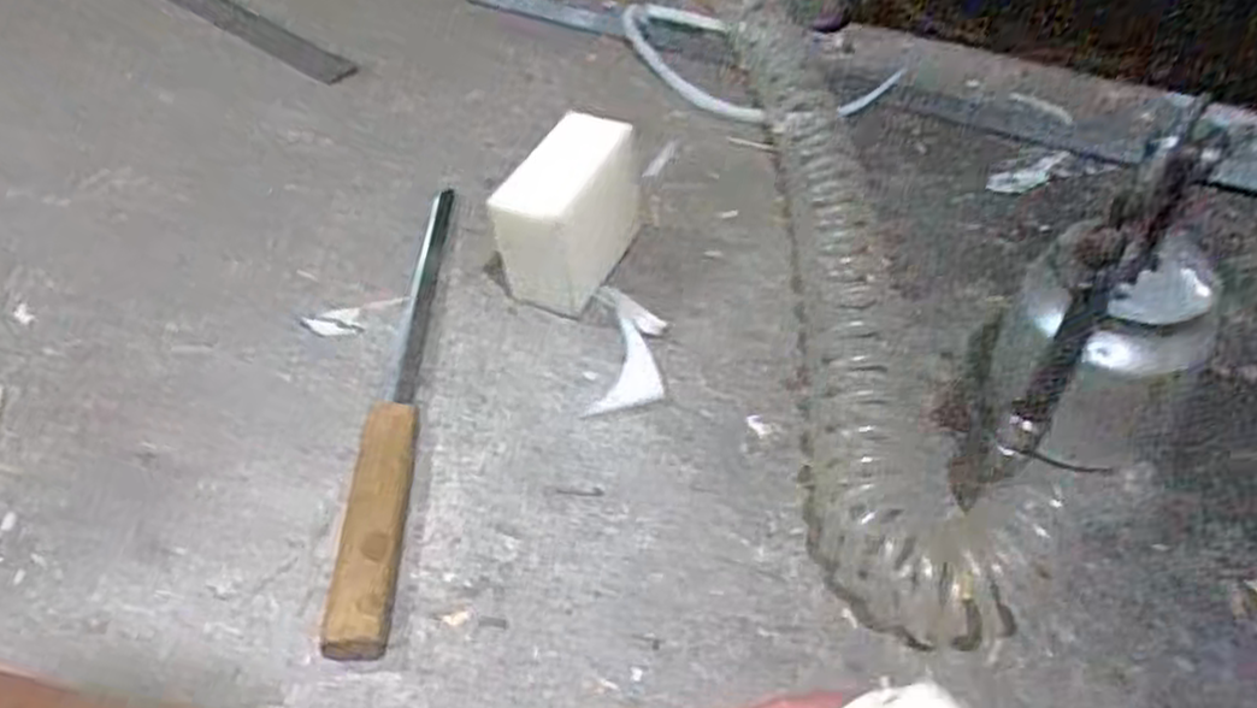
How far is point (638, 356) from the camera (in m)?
0.629
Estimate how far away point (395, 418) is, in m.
0.607
